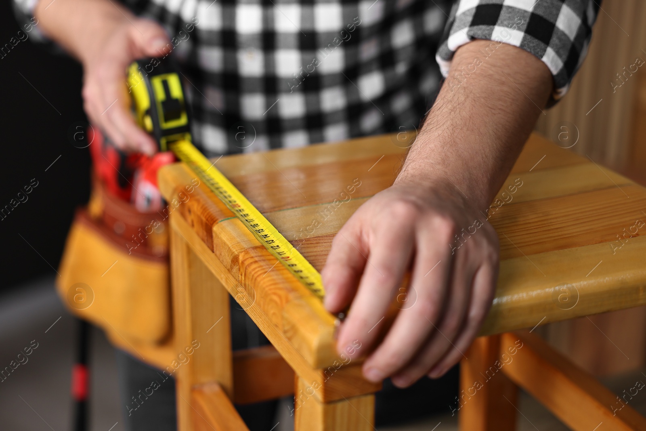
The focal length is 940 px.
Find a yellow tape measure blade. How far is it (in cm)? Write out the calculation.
Location: (250, 216)
Edges: (176, 141), (324, 295)
Size in the image = sqrt((324 - 176)**2 + (295 - 141)**2) = 214 px
Real size ~ 15.7 cm
Distance = focal length * real size / size in the image = 940 * 15.7 / 214 = 69.0 cm
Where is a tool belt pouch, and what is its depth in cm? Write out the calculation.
Location: (118, 269)
Edges: (94, 179), (137, 341)
Size in the image = sqrt((137 - 94)**2 + (341 - 179)**2) = 168 px
Real size ~ 19.9 cm
Distance = focal length * real size / size in the image = 940 * 19.9 / 168 = 111.3 cm
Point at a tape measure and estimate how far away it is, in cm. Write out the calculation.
Location: (177, 140)
Edges: (129, 68), (319, 297)
Size in the image = sqrt((319 - 129)**2 + (297 - 68)**2) = 298 px
Real size ~ 27.0 cm
Distance = focal length * real size / size in the image = 940 * 27.0 / 298 = 85.2 cm
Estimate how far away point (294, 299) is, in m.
0.589
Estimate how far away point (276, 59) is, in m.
1.031
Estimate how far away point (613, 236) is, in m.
0.669
